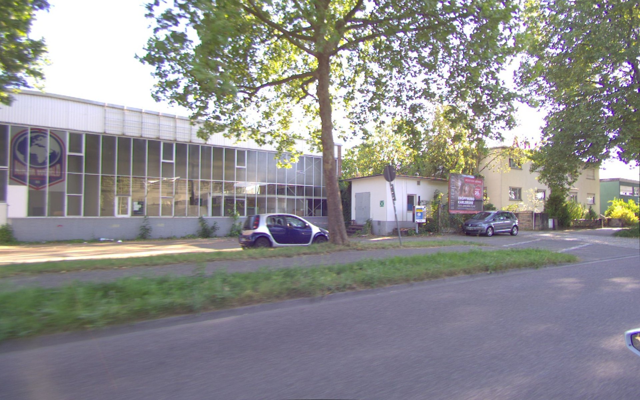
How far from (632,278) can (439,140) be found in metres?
31.1

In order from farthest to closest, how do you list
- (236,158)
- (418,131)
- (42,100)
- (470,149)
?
1. (470,149)
2. (236,158)
3. (42,100)
4. (418,131)

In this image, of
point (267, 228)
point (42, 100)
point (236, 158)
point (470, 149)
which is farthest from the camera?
point (470, 149)

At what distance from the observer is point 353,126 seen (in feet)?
51.1

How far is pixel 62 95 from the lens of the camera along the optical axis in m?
19.3

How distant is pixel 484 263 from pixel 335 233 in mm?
4610

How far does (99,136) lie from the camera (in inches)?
792

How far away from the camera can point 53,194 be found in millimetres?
19019

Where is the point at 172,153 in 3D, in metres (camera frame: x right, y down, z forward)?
(-10.16, -3.21, 22.30)

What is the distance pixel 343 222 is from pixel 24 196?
61.6 ft

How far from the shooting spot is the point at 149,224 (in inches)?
849

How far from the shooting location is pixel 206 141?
23406 millimetres

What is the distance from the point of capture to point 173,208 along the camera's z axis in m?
22.3

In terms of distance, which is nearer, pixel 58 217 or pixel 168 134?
pixel 58 217

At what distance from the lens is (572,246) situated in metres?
12.8

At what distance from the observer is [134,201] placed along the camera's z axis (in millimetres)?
21153

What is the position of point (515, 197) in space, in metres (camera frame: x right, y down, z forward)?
(20.52, -0.53, 34.94)

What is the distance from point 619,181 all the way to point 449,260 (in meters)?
58.8

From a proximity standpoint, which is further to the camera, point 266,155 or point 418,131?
point 266,155

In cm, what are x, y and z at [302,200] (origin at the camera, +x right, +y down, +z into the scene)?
(-166, -13, 2740)

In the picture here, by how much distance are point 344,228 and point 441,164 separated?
28891mm

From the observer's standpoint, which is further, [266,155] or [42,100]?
[266,155]

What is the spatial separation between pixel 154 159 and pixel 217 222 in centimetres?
581
